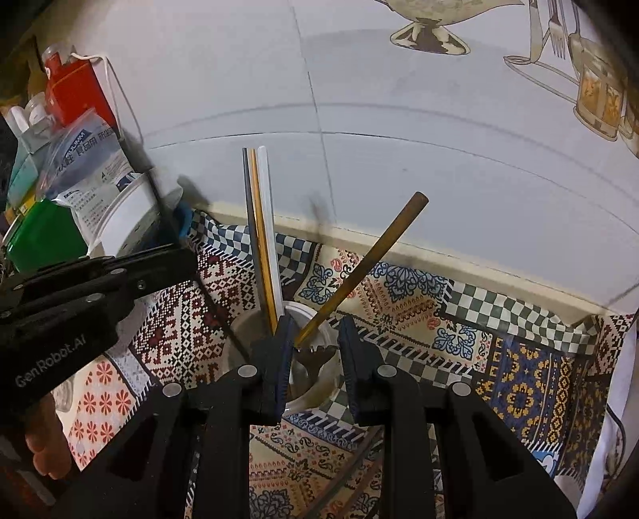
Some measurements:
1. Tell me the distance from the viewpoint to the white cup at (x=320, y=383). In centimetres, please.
15.4
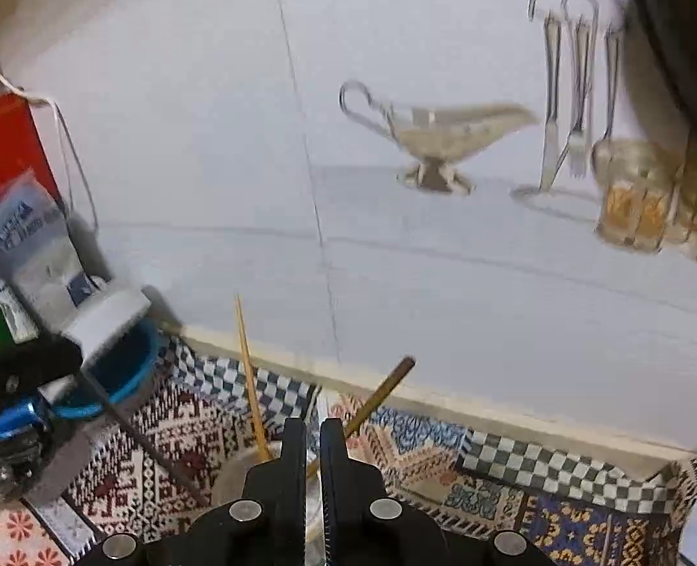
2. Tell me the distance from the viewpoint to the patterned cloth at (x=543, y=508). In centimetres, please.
30.3
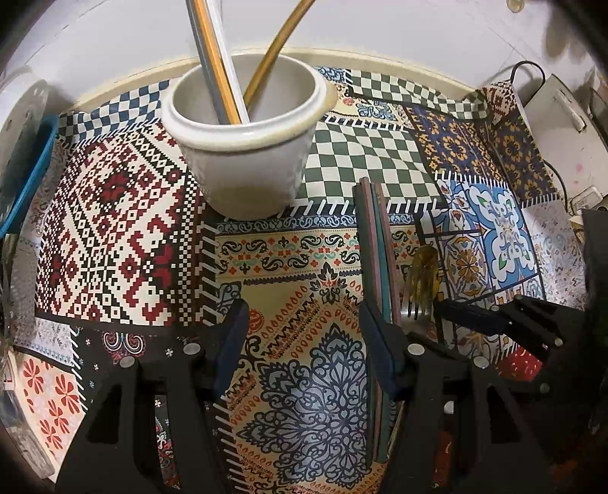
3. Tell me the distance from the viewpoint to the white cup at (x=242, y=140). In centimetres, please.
8.7
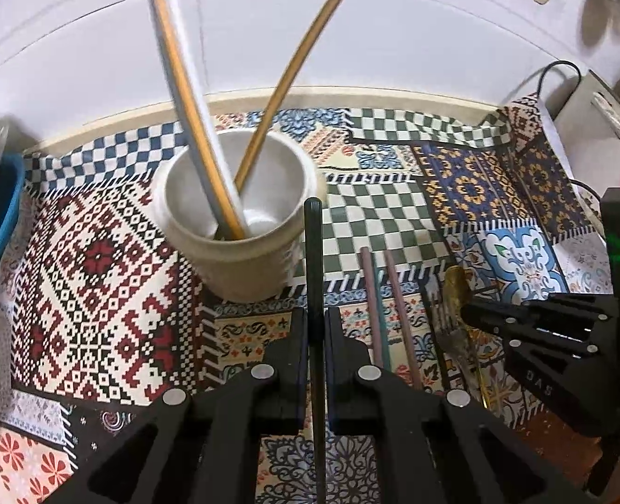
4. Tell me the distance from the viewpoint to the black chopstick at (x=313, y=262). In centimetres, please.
10.1
